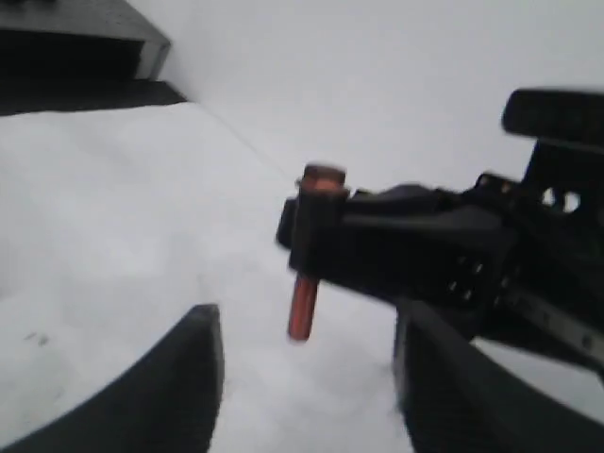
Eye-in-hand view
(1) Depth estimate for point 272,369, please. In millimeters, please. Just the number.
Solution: 456
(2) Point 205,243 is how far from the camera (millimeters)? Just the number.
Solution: 532
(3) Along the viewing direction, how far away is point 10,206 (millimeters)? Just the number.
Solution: 428
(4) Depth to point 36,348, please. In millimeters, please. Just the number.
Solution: 346
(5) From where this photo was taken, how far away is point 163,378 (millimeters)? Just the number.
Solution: 81
